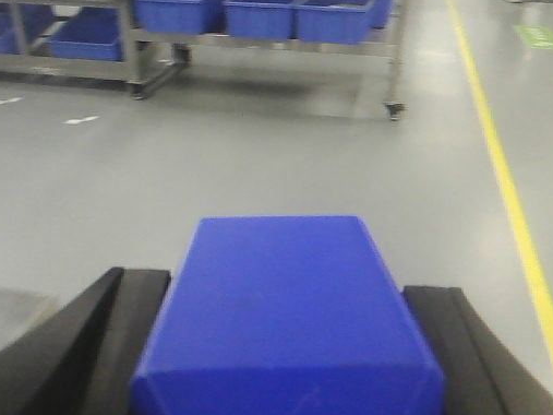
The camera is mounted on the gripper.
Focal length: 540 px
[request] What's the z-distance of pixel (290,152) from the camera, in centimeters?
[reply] 236.3 centimeters
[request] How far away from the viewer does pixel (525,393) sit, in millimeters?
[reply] 80 millimeters
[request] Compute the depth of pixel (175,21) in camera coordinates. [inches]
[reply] 95.3 inches
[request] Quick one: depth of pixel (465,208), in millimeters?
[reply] 2024 millimeters
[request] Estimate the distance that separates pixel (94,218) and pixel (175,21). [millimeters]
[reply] 1010 millimeters
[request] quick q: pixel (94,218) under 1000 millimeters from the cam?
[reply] No
